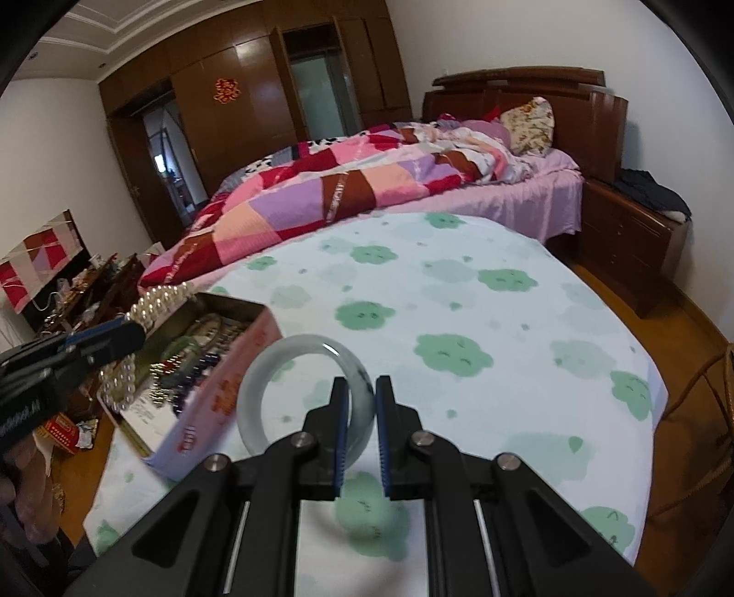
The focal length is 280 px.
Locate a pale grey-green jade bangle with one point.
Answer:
[294,395]

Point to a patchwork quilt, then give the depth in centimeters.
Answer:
(367, 184), 90.4 centimeters

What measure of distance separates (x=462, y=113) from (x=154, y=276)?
2.27 meters

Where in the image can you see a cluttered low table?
[83,294]

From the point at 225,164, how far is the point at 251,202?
243.8 cm

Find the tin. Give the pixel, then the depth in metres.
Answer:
[220, 368], 0.221 metres

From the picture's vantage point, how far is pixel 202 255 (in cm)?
82.7

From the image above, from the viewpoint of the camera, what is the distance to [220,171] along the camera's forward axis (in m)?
2.64

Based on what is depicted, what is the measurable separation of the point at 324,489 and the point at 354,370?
0.07 meters

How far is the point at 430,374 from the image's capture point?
8.93 inches

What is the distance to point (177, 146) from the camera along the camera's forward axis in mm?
3180

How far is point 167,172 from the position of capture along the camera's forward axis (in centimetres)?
316.4

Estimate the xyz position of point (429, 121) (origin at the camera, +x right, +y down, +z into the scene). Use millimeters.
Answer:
(669, -1804, 2134)

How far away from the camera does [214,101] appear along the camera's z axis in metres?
2.12

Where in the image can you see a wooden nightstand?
[633, 239]

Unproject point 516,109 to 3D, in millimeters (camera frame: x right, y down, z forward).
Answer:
(903, -1162, 1092)

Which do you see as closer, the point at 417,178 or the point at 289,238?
the point at 289,238

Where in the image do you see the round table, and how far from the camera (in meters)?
[482, 331], 0.245 meters

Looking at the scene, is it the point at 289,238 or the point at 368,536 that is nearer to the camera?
the point at 368,536

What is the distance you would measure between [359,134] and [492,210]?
1487mm

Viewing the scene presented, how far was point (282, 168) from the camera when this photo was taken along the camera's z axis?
1.07 metres

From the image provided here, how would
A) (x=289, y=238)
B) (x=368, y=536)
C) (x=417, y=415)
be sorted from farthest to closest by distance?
(x=289, y=238)
(x=368, y=536)
(x=417, y=415)

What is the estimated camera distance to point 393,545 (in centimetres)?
13.0
